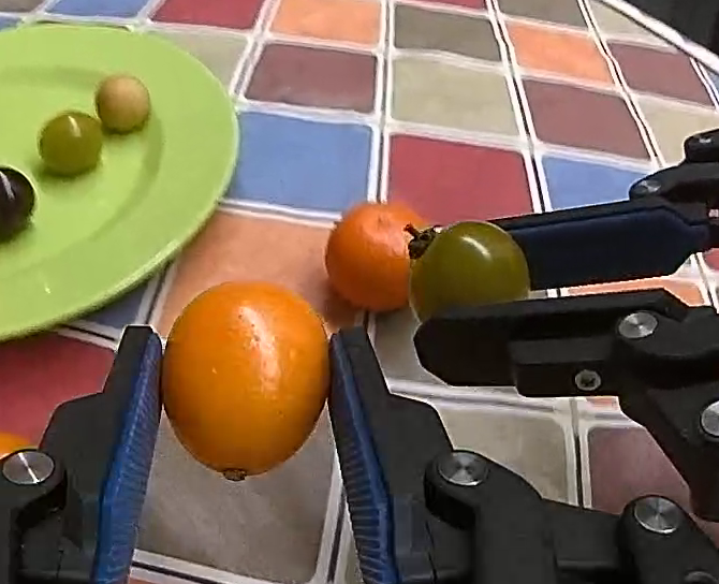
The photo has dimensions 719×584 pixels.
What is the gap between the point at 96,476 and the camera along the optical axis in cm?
8.2

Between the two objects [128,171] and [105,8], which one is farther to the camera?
[105,8]

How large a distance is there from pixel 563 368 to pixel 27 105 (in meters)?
0.29

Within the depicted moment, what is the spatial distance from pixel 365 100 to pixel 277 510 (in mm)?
220

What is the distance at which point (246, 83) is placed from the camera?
1.088 ft

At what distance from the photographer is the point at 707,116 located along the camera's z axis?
0.37m

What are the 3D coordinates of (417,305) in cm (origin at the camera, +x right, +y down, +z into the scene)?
(1.3, 0.3, 14.7)

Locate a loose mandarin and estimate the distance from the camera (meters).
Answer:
(367, 254), 0.223 meters

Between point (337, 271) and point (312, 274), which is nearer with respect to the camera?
point (337, 271)

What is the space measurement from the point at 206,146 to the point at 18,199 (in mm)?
82

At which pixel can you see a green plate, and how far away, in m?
(134,222), 0.239 m

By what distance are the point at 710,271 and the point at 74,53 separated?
0.34 metres

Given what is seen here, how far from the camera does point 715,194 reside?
0.457ft

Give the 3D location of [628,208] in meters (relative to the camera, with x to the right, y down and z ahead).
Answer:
(0.062, -0.017, 0.142)

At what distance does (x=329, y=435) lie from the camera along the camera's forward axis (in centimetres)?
20.8

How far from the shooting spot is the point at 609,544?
0.261 feet

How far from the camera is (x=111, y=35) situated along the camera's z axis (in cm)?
31.9

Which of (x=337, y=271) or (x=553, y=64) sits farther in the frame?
(x=553, y=64)

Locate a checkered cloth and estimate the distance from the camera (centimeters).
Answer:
(360,8), 40.6 centimeters

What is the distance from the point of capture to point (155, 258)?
0.22m
